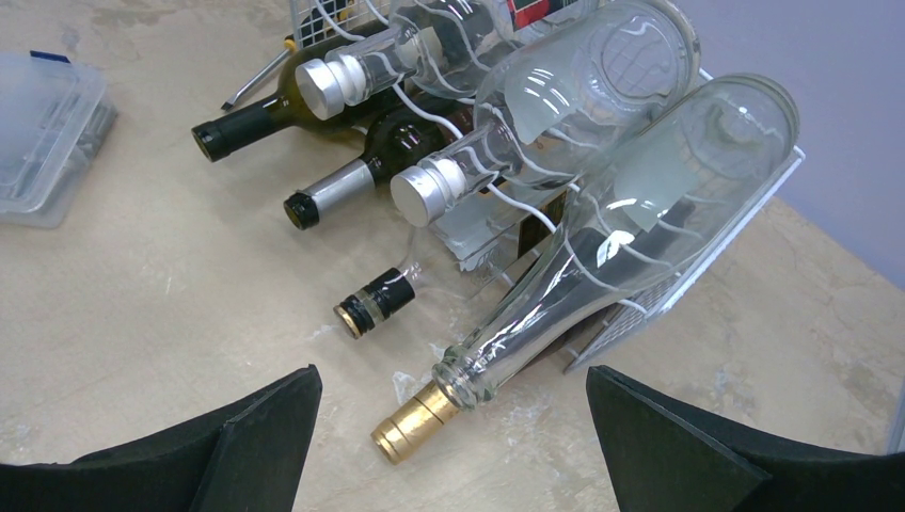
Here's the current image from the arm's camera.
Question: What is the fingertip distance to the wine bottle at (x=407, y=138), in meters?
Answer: Approximately 0.277 m.

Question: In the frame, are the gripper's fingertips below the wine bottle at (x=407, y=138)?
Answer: Yes.

